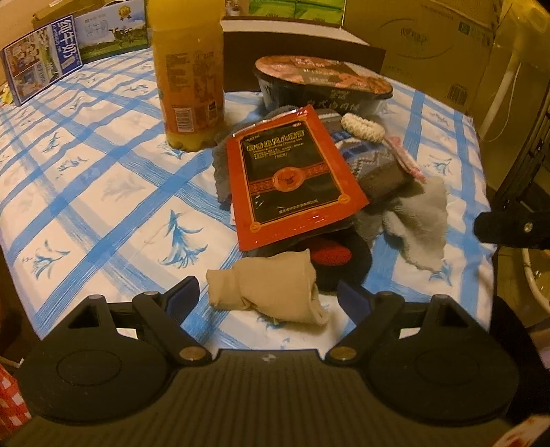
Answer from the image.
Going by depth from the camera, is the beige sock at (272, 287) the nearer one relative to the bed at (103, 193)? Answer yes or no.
Yes.
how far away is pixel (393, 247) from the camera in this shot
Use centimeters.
24.4 centimeters.
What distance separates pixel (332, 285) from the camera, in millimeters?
201 millimeters.
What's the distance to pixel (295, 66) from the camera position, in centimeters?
31.6 centimeters.
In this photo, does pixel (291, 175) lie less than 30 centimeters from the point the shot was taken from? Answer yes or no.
Yes.
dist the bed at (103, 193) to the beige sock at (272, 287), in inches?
9.0 inches.
